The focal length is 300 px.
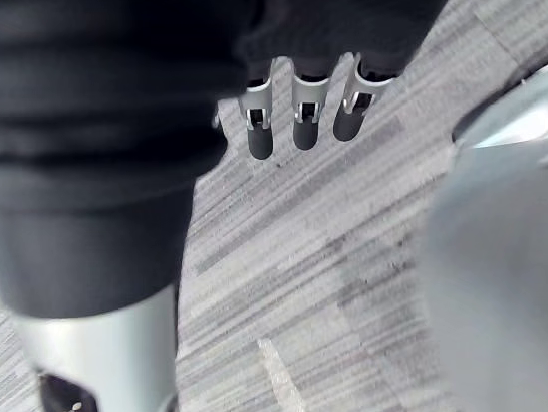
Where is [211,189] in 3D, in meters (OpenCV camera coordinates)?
(-0.164, -0.043, 0.791)

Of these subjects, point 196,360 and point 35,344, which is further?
point 196,360

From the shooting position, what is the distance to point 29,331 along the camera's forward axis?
6.5cm

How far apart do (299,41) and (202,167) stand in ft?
0.134

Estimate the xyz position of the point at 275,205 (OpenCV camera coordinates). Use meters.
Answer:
(0.003, -0.001, 0.717)

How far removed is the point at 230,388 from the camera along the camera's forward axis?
0.819 m

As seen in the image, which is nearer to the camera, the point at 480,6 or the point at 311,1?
the point at 311,1

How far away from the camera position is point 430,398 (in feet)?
2.071

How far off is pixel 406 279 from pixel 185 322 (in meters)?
0.609

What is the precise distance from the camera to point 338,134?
0.571 feet

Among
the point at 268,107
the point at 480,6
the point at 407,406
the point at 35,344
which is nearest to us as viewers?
the point at 35,344

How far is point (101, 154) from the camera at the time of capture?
0.052m

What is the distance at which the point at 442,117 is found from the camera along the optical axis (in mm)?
564

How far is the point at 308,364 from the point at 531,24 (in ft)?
2.613

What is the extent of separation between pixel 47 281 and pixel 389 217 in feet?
2.056

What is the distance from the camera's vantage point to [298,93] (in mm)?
151

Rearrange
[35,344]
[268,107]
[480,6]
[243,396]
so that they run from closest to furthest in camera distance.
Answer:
[35,344], [268,107], [480,6], [243,396]

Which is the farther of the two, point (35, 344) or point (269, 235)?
point (269, 235)

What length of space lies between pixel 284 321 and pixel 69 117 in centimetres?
75.1

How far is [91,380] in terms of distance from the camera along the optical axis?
0.066m

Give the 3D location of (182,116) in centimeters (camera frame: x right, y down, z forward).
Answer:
(-1.8, -1.8, 5.9)

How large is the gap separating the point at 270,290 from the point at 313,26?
0.718 m

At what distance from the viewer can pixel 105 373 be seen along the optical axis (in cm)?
6.7
